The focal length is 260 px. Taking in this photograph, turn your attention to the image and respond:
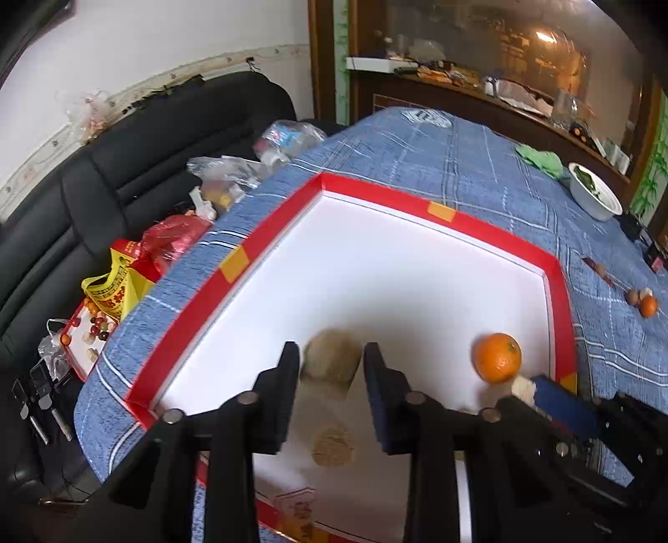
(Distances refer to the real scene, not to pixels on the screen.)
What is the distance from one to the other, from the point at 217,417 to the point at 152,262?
629mm

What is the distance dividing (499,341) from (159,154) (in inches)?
39.40

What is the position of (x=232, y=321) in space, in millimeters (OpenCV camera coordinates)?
(-67, 26, 163)

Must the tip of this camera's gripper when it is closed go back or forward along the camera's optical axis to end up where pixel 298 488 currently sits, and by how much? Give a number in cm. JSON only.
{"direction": "back", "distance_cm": 2.9}

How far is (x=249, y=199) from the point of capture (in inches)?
9.75

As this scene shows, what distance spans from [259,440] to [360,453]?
0.076 m

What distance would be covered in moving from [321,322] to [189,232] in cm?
52.7

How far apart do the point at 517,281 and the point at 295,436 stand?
21.3 centimetres

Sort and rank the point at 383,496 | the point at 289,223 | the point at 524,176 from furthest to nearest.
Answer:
the point at 524,176 > the point at 289,223 > the point at 383,496

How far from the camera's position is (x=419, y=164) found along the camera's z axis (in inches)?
12.47

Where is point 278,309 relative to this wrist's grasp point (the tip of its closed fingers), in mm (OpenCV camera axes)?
(-35, -17, 39)

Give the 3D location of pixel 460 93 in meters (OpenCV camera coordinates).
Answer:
(0.423, -0.617, 0.590)

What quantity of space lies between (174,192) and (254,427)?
2.926 feet

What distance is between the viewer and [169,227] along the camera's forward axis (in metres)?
0.533

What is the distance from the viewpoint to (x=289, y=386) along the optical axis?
0.290 ft

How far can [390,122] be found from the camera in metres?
0.421

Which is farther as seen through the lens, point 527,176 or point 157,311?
point 527,176

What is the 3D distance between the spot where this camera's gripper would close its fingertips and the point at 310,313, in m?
0.043

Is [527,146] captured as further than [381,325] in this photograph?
Yes

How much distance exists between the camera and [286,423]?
75 millimetres

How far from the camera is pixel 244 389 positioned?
0.136 metres

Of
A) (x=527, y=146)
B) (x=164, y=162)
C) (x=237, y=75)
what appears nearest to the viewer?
(x=527, y=146)

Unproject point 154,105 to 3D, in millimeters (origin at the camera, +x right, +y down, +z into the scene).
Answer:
(-654, -655, 612)

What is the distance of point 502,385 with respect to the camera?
5.17 inches

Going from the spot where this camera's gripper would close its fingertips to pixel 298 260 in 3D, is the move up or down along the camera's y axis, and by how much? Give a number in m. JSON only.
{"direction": "up", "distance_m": 0.052}

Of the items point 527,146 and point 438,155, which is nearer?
point 438,155

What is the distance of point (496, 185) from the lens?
291 mm
